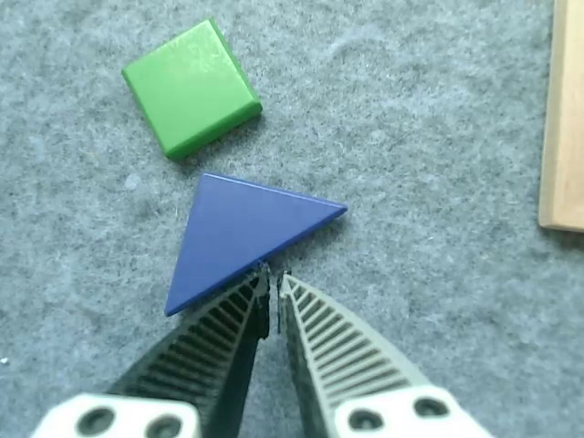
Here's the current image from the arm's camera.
Operator: Would you say the green square seen at (192, 87) is wider than 2 cm?
Robot: yes
Operator: In camera terms, the target is the blue triangle seen at (242, 233): what left/right, up/down and forward/back move should the green square seen at (192, 87) make to get there?
Robot: right 1.7 cm / down 4.7 cm / back 0.7 cm
